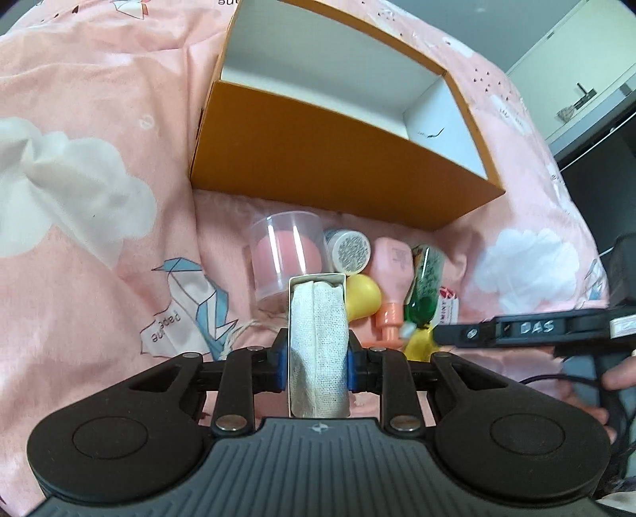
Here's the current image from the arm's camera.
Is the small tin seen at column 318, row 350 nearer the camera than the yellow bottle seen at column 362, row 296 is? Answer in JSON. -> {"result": true}
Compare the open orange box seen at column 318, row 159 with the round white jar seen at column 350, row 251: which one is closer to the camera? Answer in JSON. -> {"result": "open orange box"}
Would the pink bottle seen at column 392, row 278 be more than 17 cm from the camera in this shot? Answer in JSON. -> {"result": true}
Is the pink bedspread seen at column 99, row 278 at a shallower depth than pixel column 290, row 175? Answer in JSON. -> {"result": true}
